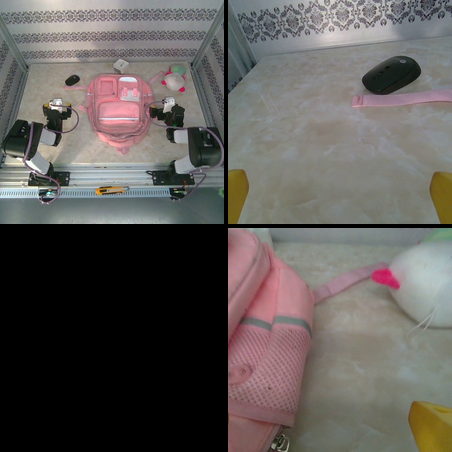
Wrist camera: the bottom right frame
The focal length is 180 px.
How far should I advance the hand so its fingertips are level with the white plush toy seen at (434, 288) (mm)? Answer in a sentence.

The gripper's remaining advance to be level with the white plush toy seen at (434, 288) is 122 millimetres.

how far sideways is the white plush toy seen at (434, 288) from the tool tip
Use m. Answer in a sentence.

Relative to the jaws, the side-to-side position of the white plush toy seen at (434, 288) is 0.120 metres to the right.

